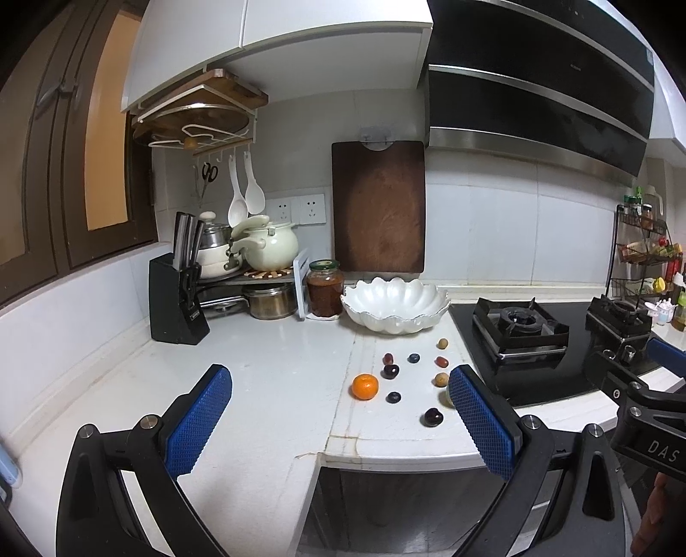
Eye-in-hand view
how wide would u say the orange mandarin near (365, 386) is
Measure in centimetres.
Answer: Looks like 4 centimetres.
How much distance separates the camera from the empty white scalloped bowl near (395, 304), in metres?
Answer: Around 0.76 metres.
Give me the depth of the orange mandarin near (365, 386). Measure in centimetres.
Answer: I'd estimate 41 centimetres.
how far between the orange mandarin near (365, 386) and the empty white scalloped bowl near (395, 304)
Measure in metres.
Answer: Best guess: 0.39 metres.
